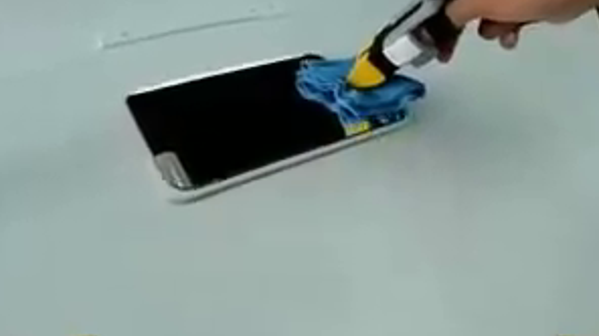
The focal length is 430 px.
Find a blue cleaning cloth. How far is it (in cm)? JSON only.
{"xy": [320, 77], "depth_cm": 42.4}
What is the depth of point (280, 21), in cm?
62.1
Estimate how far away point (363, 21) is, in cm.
65.5
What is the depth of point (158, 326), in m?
0.217
